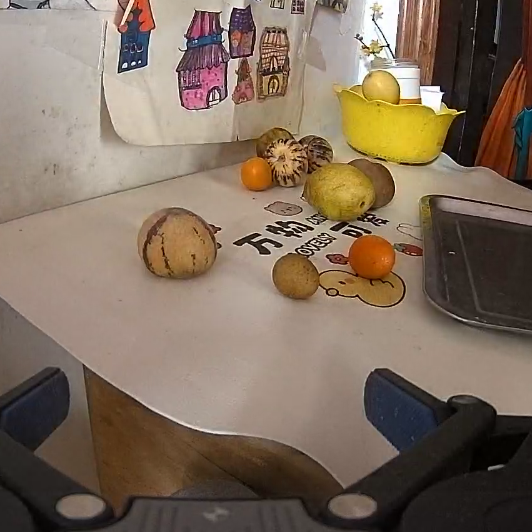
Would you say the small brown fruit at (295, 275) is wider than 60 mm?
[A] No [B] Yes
[A]
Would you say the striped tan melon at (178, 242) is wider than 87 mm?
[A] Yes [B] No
[B]
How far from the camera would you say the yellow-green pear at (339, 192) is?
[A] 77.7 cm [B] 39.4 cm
[B]
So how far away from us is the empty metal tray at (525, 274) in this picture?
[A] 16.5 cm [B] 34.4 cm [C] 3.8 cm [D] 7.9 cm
[B]
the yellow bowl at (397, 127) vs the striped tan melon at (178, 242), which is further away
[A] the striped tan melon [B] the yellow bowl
[B]
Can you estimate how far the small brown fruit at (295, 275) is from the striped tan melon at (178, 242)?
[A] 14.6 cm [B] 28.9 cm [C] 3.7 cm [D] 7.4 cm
[D]
